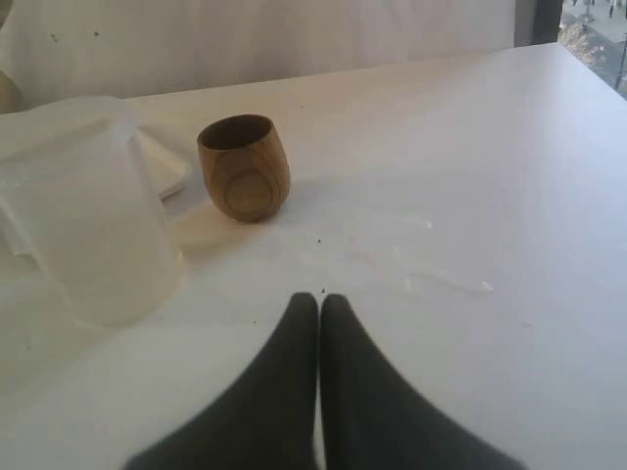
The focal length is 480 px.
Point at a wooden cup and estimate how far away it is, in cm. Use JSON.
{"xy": [240, 149], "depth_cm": 41.2}
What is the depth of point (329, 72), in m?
0.78
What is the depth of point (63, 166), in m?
0.30
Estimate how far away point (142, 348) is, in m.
0.36
